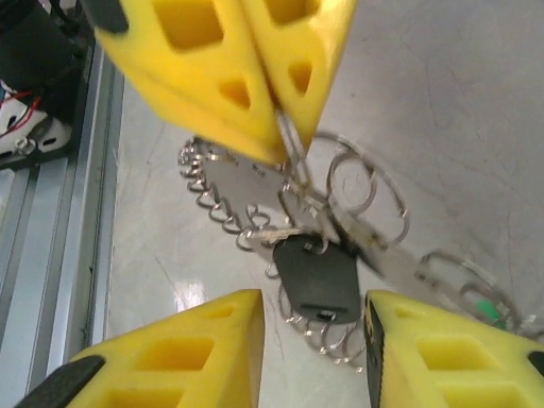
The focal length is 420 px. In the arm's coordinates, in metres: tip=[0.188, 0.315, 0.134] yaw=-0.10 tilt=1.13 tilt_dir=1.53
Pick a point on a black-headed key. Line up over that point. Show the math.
Black-headed key: pixel (318, 281)
Spot straight below the gripper: (348, 396)
Offset right in the picture ≈ 0.000 m
Offset up in the picture ≈ 0.010 m
Picture right, in the arm's axes = (cos(yaw), sin(yaw)) = (cos(-0.10), sin(-0.10)) = (0.995, -0.100)
Picture up, in the arm's axes = (-sin(yaw), cos(yaw)) = (0.100, 0.995)
Move = offset right × picture right + offset up × picture up = 0.000 × (0.995, -0.100) + 0.010 × (0.100, 0.995) = (0.001, 0.010) m
Target = tip + move = (0.188, 0.315) + (0.001, 0.010) = (0.189, 0.325) m
Length of the move = √(0.001² + 0.010²) = 0.010 m
Already lined up (within 0.02 m)? 0.010 < 0.02, so yes
